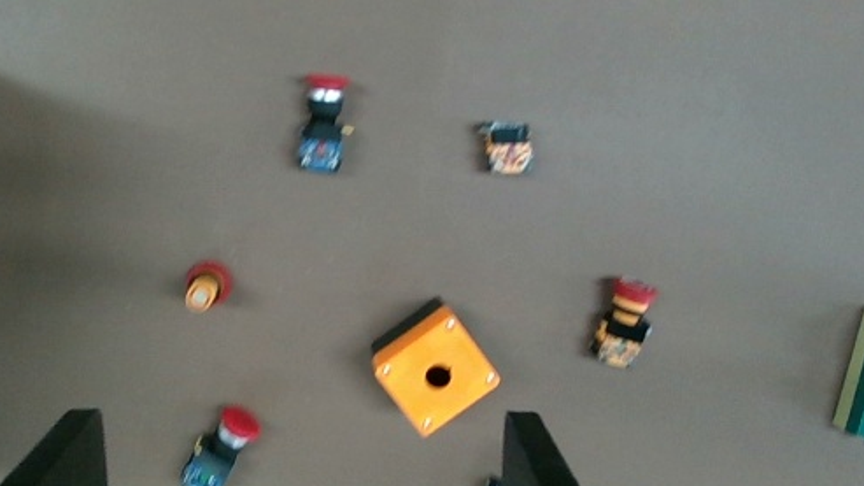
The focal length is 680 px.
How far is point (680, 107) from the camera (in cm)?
60.0
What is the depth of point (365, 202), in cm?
59.4
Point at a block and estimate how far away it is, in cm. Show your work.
Pixel: (432, 369)
Edges: (391, 396), (470, 338)
Span in the image = sqrt((470 - 391)**2 + (396 - 338)**2) = 98 px
Physical span ~ 8.0 cm
Distance = focal length * physical span / span in the image = 680 * 8.0 / 98 = 55.5 cm
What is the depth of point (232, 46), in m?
0.57
